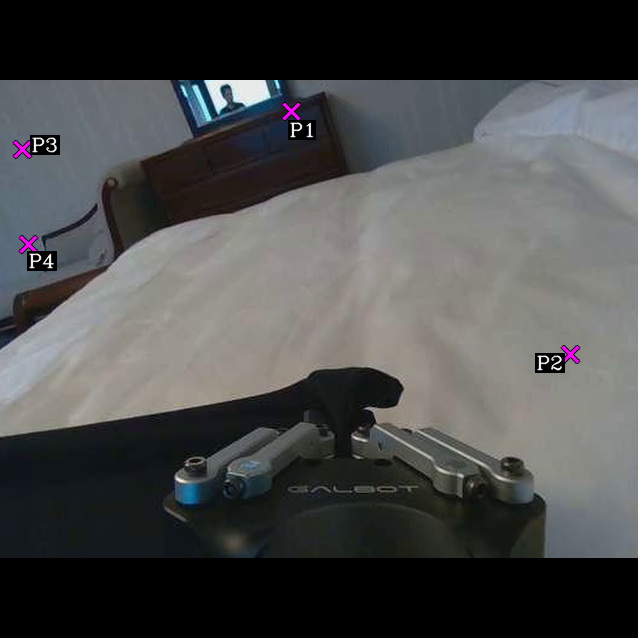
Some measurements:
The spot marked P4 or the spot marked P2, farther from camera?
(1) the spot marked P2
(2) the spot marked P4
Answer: (2)
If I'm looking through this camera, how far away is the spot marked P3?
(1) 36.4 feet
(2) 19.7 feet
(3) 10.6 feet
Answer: (3)
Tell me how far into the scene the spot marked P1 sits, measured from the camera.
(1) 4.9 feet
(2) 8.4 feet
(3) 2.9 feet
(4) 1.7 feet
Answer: (2)
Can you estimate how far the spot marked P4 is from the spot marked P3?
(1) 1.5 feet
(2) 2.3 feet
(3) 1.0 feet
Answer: (2)
